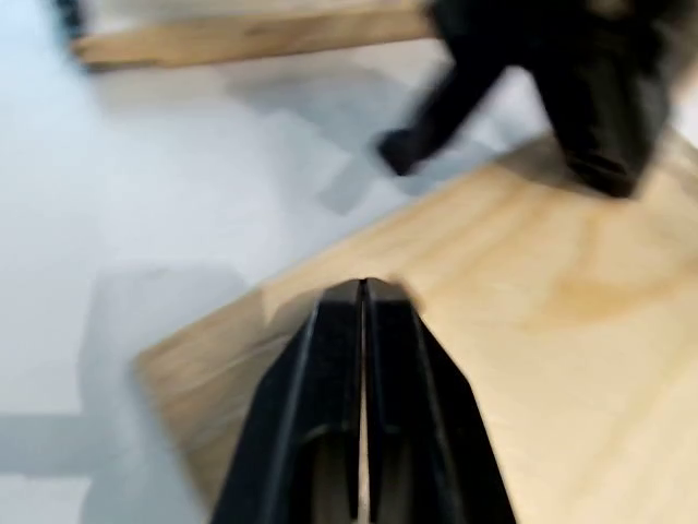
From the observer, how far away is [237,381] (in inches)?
3.54

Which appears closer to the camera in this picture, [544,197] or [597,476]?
[597,476]

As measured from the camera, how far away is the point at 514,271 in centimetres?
12.8

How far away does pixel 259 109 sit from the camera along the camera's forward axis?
0.513ft

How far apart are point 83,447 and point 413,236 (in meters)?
0.117

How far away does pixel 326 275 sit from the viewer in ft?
0.357

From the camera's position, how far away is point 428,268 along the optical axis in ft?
0.394

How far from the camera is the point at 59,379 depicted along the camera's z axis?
91 millimetres

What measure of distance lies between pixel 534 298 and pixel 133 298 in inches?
5.45

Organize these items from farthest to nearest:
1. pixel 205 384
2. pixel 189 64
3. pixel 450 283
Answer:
pixel 189 64 > pixel 450 283 > pixel 205 384

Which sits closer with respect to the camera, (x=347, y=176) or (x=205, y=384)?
(x=205, y=384)

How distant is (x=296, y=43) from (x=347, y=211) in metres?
0.106

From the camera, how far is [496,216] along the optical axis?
137 millimetres

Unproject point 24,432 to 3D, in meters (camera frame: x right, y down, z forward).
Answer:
(-0.086, 0.040, 0.085)

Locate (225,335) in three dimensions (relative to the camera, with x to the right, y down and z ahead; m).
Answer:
(-0.037, 0.017, 0.095)

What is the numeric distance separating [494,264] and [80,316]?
140mm

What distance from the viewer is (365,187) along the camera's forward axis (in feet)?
0.471

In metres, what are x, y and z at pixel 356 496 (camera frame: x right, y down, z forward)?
(0.000, 0.042, 0.064)

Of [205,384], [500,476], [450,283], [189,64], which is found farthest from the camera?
[189,64]

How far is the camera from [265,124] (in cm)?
15.3

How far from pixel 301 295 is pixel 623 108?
130 mm

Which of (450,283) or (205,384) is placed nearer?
(205,384)

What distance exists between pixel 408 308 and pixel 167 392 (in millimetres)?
68
